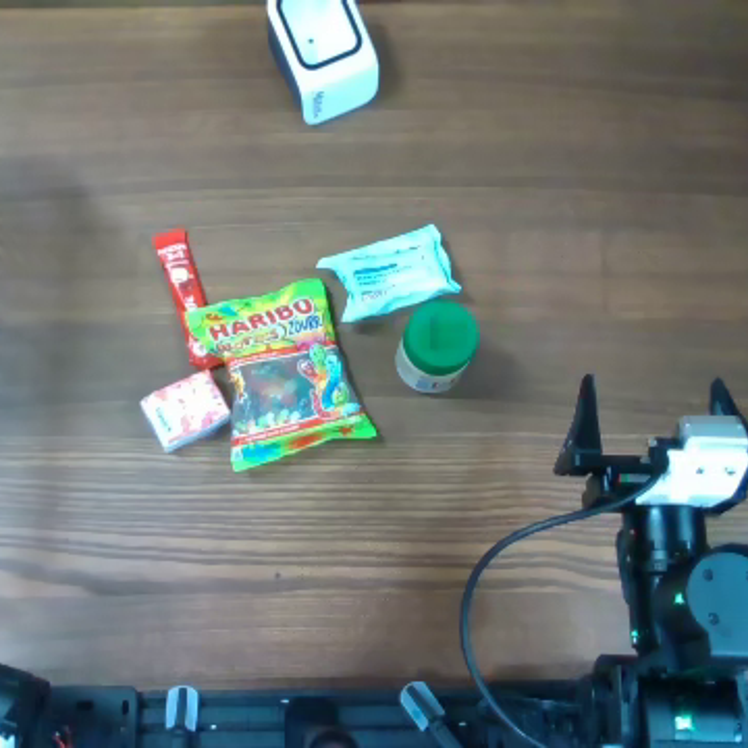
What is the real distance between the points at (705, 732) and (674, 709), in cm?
2.3
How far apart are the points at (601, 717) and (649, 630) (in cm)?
8.9
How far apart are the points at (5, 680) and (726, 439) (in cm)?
57.9
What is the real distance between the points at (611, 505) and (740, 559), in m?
0.134
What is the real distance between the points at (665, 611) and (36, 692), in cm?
44.5
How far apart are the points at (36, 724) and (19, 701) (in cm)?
2.4
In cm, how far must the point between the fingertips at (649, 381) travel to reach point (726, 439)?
7.3
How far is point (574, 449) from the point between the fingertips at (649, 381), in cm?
10.2
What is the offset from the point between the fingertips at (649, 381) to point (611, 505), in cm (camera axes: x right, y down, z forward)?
-3.7, 9.5, -2.1
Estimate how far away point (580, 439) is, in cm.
70.0
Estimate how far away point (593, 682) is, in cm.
70.4
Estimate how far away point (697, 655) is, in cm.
59.1
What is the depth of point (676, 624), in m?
0.612
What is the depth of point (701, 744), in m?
0.621
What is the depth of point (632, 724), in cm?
63.5
